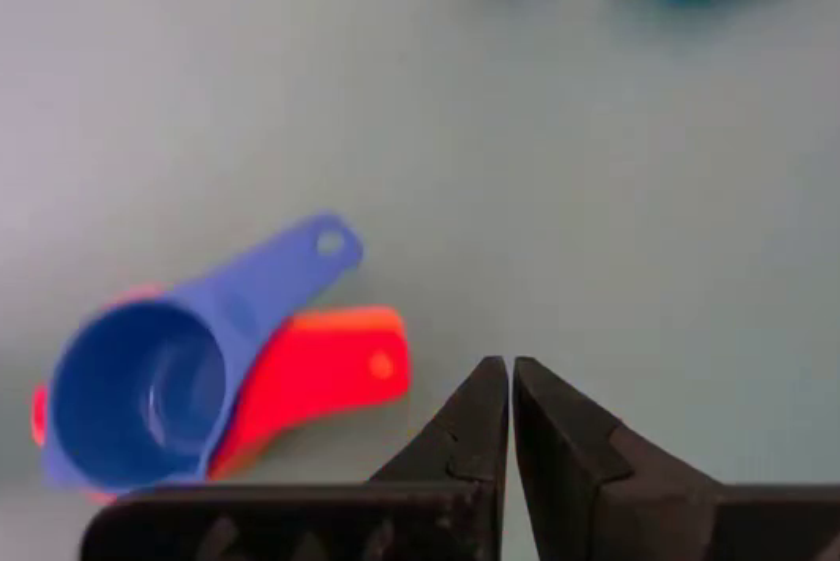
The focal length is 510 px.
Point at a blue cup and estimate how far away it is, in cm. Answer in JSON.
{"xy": [141, 387], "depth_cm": 22.3}
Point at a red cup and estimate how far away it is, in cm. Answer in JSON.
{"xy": [324, 364], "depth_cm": 19.4}
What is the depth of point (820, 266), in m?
0.234
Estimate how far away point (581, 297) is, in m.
0.240
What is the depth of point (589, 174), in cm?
24.9
